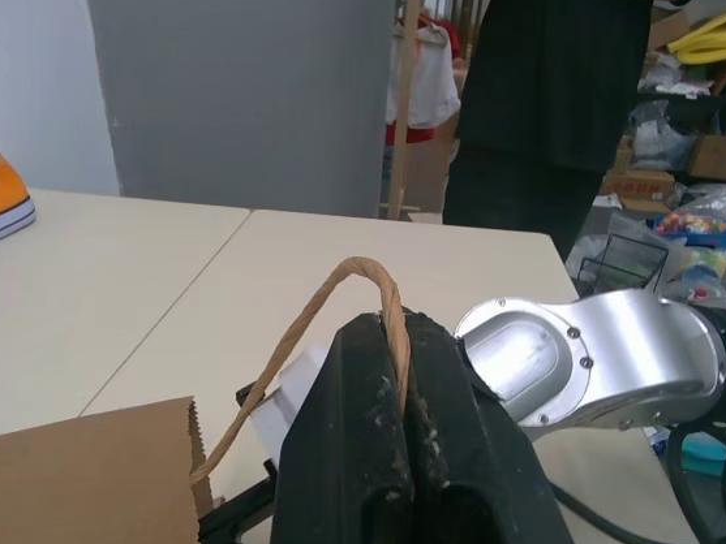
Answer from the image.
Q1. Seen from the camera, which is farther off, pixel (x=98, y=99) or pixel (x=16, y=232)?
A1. That would be pixel (x=98, y=99).

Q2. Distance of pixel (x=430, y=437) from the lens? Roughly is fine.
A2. It's about 6 cm away.

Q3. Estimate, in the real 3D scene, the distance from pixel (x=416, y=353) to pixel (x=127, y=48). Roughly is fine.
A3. Roughly 95 cm in a straight line.

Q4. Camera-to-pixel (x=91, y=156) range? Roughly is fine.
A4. The camera is 86 cm from pixel (x=91, y=156).

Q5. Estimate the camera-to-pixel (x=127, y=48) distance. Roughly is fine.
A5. Maybe 85 cm.

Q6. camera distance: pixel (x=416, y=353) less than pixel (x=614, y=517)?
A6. yes

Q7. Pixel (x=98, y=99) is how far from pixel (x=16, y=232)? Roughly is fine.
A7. Best guess: 38 cm.

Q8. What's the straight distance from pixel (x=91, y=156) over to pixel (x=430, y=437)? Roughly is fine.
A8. Approximately 95 cm.

